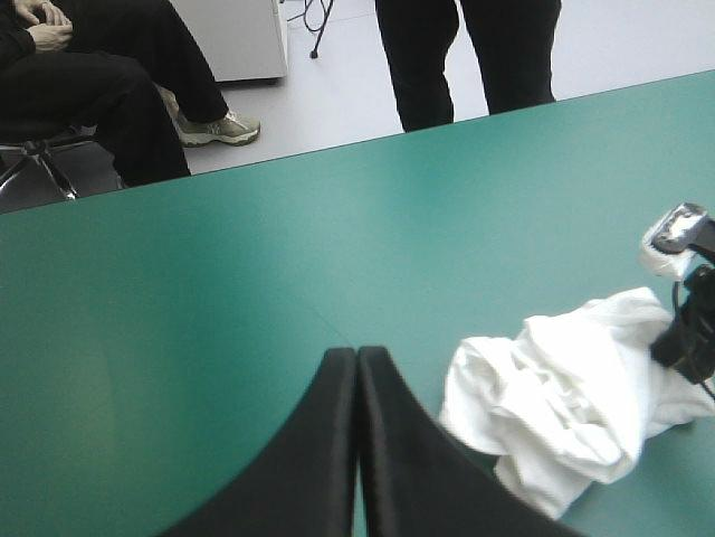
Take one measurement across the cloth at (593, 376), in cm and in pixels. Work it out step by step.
True size ≈ 16.3 cm
Edges: (478, 449), (656, 337)
Apparent size = √((656 - 478)² + (449 - 337)²) = 210 px
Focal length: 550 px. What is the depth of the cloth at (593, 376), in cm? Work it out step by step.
Depth = focal length × true size / apparent size = 550 × 16.3 / 210 = 42.7 cm
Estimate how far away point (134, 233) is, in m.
0.67
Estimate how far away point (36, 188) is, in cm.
187.7
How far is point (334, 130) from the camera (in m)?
1.97
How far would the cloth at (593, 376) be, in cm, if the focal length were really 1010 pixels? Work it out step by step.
Depth = focal length × true size / apparent size = 1010 × 16.3 / 210 = 78.4 cm
